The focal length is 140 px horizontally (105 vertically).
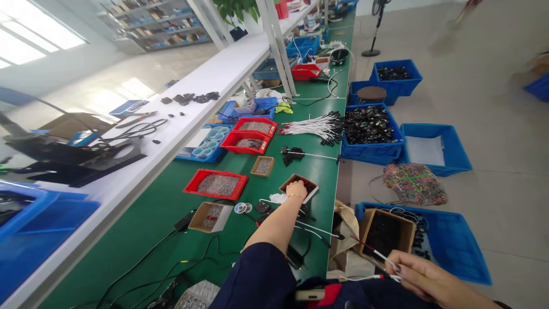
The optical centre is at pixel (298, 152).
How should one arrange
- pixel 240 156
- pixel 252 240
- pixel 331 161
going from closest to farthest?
pixel 252 240 < pixel 331 161 < pixel 240 156

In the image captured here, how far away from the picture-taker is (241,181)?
2.358 ft

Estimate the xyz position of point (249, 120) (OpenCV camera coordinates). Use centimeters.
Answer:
(-33.5, -28.8, 93.5)

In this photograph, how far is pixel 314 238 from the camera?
55.2 cm

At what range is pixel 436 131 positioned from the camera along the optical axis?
137.5 cm

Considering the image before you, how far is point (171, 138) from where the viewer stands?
378 mm

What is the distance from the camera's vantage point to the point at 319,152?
80.5 cm

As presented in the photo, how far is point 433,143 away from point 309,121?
1.464 metres

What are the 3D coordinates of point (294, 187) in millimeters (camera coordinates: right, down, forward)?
(-18, 203, 590)

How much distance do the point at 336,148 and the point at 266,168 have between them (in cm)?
43.2

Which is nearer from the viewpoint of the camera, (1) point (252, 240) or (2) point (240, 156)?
(1) point (252, 240)

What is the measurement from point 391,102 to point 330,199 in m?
1.941

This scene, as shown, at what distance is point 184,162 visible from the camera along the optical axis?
90.4cm

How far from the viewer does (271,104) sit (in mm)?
1106

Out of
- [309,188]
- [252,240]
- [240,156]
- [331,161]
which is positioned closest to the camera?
[252,240]

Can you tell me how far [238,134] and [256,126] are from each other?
138 mm

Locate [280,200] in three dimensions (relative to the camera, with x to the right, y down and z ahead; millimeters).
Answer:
(-87, 304, 652)

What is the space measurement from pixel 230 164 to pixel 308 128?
0.571m

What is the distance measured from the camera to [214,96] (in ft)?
1.513

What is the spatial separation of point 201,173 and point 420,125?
6.178ft

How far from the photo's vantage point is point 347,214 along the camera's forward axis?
0.766m

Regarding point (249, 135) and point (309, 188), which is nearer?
point (309, 188)
